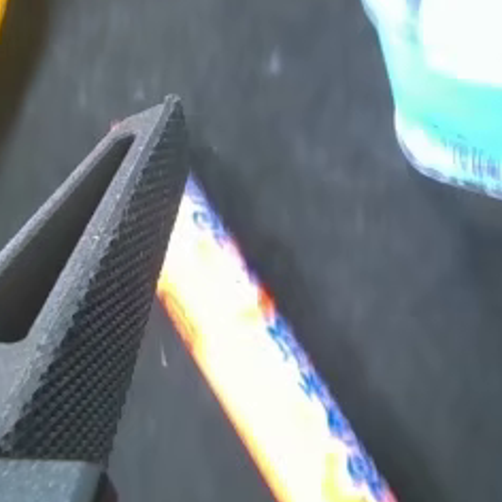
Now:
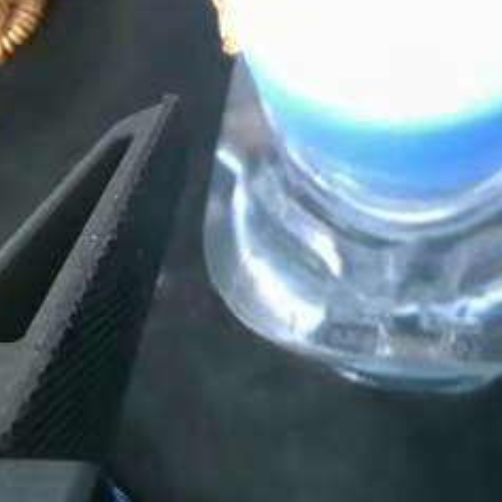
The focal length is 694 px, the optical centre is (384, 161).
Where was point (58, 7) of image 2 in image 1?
out of view
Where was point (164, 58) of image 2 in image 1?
out of view
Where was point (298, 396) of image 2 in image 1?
[371, 179]
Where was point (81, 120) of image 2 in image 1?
out of view
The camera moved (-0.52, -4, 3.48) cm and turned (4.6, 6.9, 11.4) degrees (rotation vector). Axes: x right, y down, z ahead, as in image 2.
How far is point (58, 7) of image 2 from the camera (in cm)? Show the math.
Same point in image 1: out of view, so can't triangulate
Depth by eye: about 25.3 cm
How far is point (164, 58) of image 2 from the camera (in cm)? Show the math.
Same point in image 1: out of view, so can't triangulate
Depth by eye: about 24.3 cm
